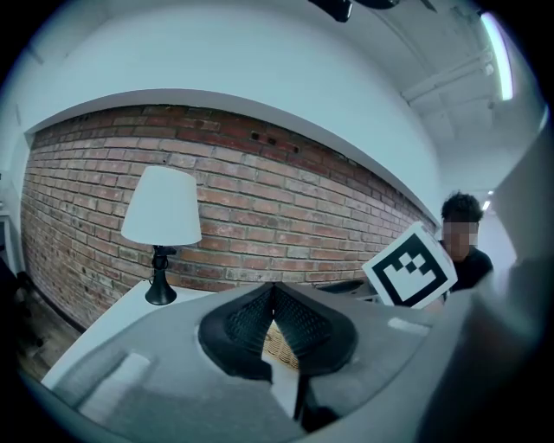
Q1. Can you tell how far the surface at 317,305 is from the camera? Round it.
A1. Roughly 7 centimeters.

Q2. Depth to the surface at 203,107, please. Round it.
A2. Roughly 42 centimeters.

Q3. Need the farther of the surface at 186,236 and the surface at 177,264 from the camera.
A3. The surface at 177,264.

Q4. Depth of the surface at 206,306 from the viewer? Round it.
A4. Roughly 6 centimeters.

Q5. What's the 3D distance the surface at 203,107 to the surface at 206,306? Round it.
A5. Roughly 71 centimeters.

Q6. I need the actual distance from the surface at 186,236 to the surface at 317,305, not the on-screen one. Round it.
A6. Roughly 30 centimeters.

Q7. How far does the surface at 363,242 lie from the point of view of this shot? Round it.
A7. Roughly 72 centimeters.

Q8. Is the gap between the camera and the surface at 375,195 smaller than 150 centimeters? Reply YES or NO.
A8. YES.

